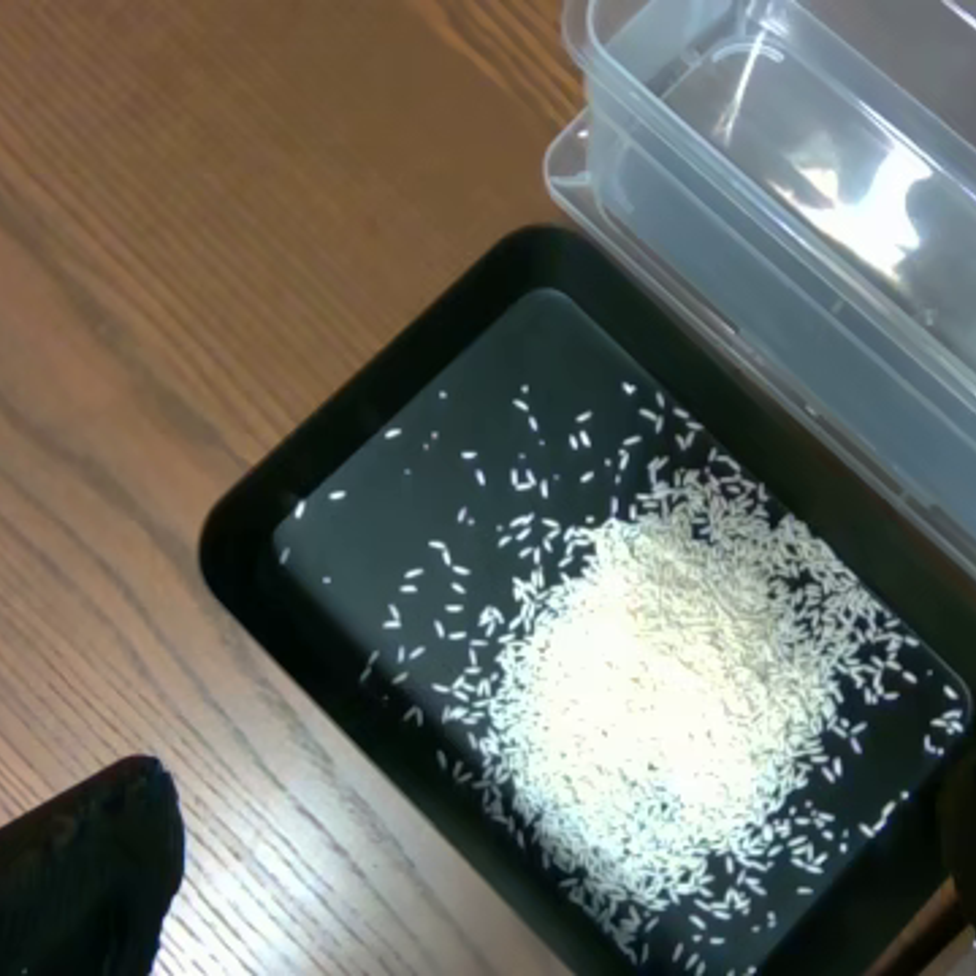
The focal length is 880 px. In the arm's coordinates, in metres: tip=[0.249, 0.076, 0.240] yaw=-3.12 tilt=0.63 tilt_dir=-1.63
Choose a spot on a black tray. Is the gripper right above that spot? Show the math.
Black tray: pixel (540, 288)
Going straight down, the gripper lands at: (513, 686)
Gap right in the picture ≈ 0.007 m
Gap up in the picture ≈ 0.159 m
Picture right, in the arm's axes = (cos(yaw), sin(yaw)) = (cos(-3.12), sin(-3.12)) = (-1.000, -0.022)
Picture up, in the arm's axes = (-sin(yaw), cos(yaw)) = (0.022, -1.000)
Move = gap right · picture right + gap up · picture up = 0.007 · (-1.000, -0.022) + 0.159 · (0.022, -1.000) = (-0.004, -0.159) m
New position = tip + move = (0.249, 0.076) + (-0.004, -0.159) = (0.245, -0.083) m
Distance to move = √((-0.004)² + (-0.159)²) = 0.159 m
Lined up (within 0.02 m)? 0.159 ≥ 0.02, so no
